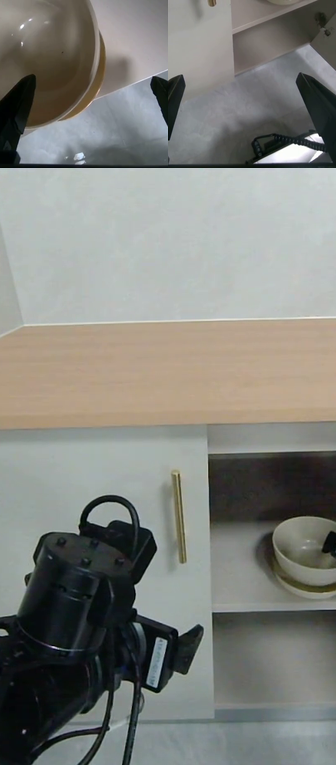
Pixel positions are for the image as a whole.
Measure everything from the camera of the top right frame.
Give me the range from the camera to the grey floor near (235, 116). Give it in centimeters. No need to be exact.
roughly 71 centimeters
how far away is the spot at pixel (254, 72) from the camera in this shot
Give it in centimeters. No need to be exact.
roughly 79 centimeters
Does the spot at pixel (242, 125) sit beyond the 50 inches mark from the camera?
no
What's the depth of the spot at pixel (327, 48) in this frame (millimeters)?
roughly 683 millimeters
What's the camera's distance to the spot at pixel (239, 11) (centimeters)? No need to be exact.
roughly 41 centimeters
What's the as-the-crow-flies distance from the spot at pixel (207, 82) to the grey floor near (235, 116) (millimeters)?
roughly 240 millimeters
